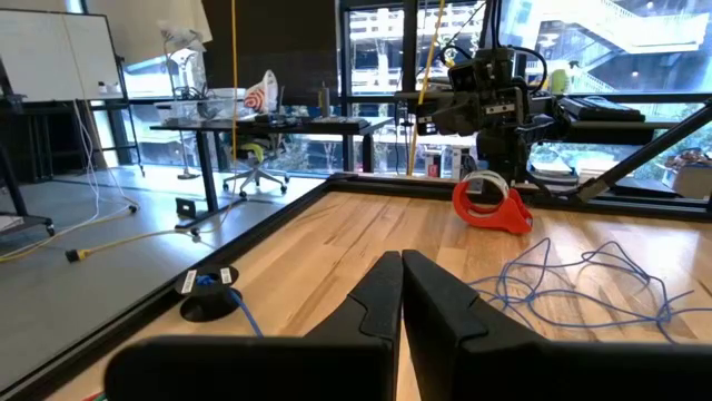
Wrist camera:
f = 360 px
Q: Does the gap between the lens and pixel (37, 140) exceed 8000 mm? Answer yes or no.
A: No.
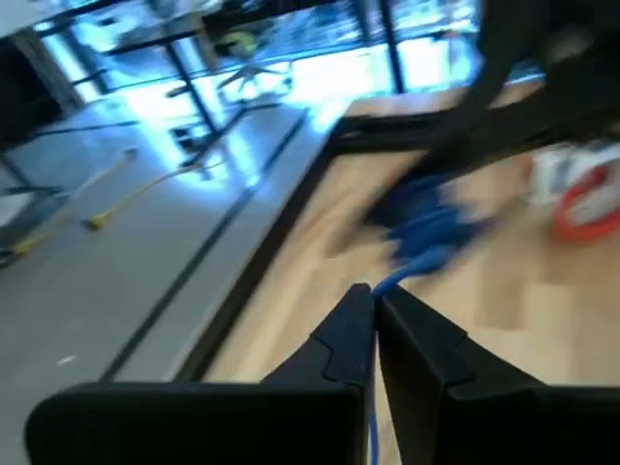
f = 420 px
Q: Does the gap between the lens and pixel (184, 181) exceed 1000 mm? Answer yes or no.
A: Yes.
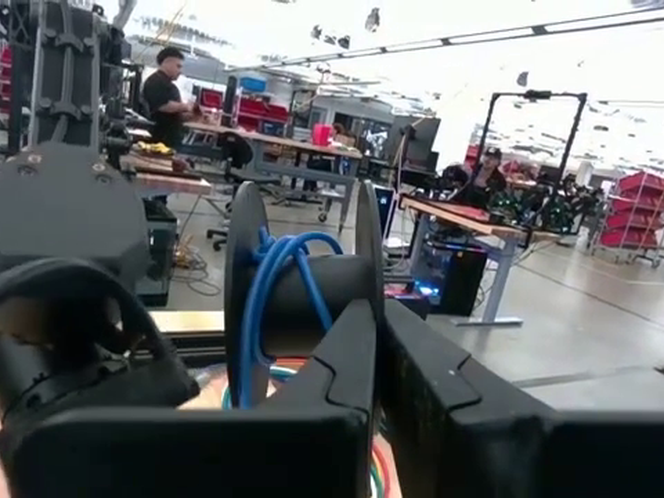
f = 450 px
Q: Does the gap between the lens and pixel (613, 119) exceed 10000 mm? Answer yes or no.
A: No.
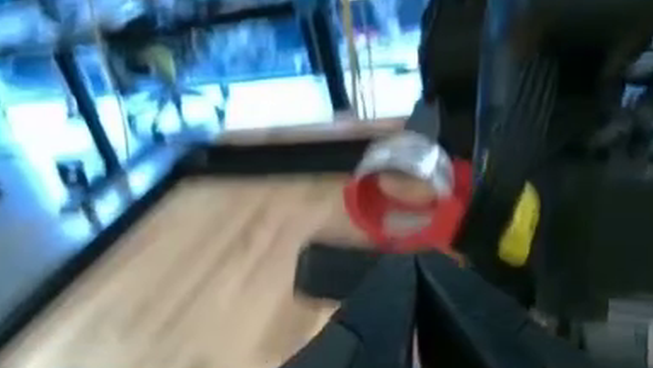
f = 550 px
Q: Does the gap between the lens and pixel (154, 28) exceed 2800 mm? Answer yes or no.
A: No.
